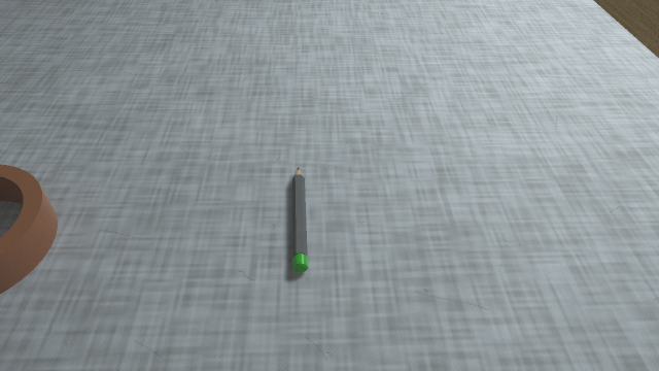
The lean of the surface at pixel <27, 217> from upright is 90°.
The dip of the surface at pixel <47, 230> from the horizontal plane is 90°.
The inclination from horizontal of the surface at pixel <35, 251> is 90°.
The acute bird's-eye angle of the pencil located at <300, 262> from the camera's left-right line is 86°.
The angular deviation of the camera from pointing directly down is 46°.
